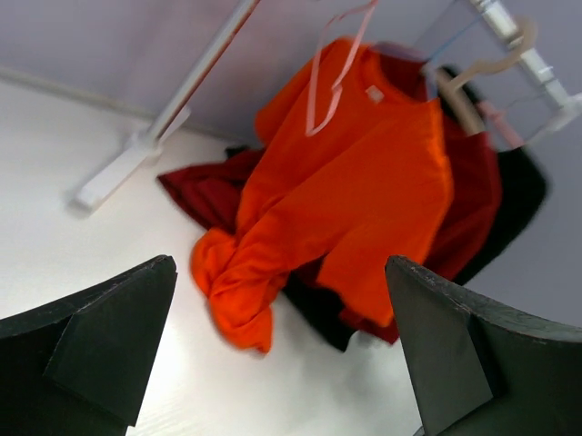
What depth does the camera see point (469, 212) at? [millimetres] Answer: Point (469, 212) sits about 459 mm away.
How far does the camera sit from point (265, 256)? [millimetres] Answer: Maybe 562 mm.
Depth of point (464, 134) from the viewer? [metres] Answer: That's 0.510 m.
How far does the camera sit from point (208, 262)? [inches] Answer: About 20.8 in.
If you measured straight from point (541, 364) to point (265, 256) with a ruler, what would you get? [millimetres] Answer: 513 mm
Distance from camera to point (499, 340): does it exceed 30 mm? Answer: yes
